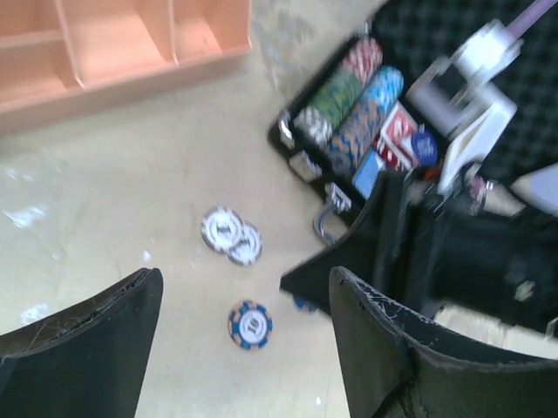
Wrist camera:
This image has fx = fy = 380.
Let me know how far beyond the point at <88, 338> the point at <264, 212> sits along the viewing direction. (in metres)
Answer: Around 0.281 m deeper.
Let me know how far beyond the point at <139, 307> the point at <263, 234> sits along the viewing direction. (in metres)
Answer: Around 0.241 m deeper.
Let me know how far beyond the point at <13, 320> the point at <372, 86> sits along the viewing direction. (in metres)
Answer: Around 0.210 m deeper.
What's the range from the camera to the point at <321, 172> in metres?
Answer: The depth is 0.373 m.
